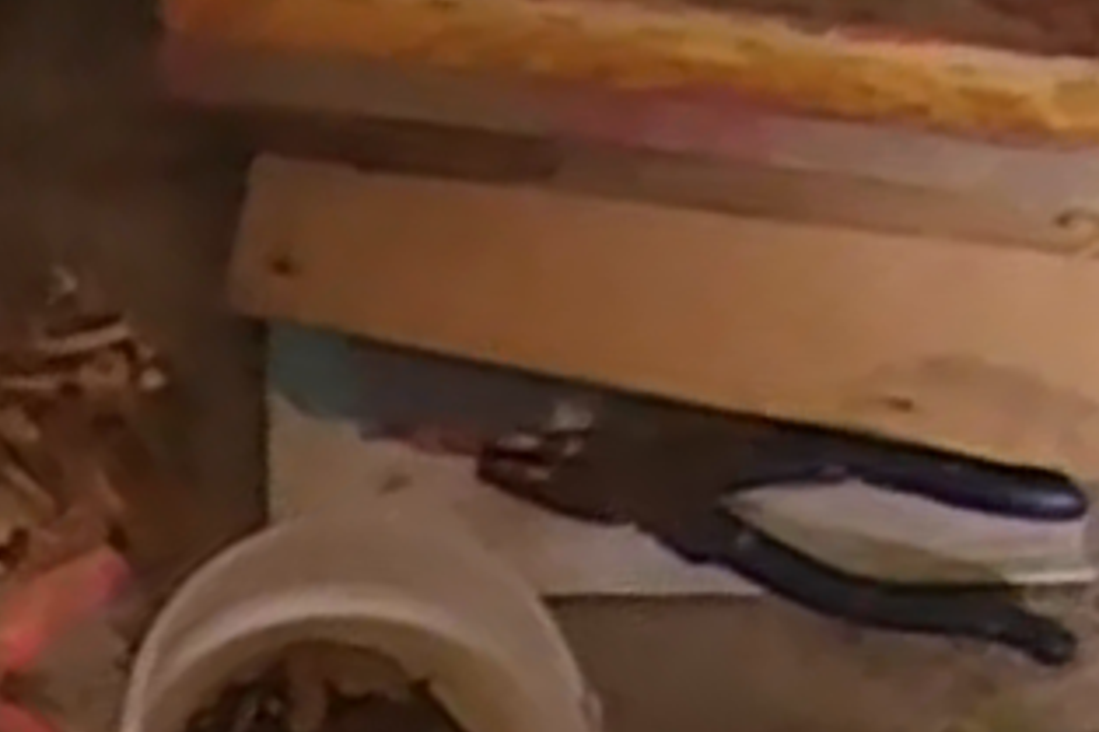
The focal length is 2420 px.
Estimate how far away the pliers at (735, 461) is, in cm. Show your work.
Edges: (478, 476), (1026, 587)
Physical size across the line of sight ≈ 18.5 cm
Size in pixels = √((1026 - 478)² + (587 - 476)²) = 559 px
Distance = focal length × physical size / size in pixels = 2420 × 18.5 / 559 = 80.1 cm
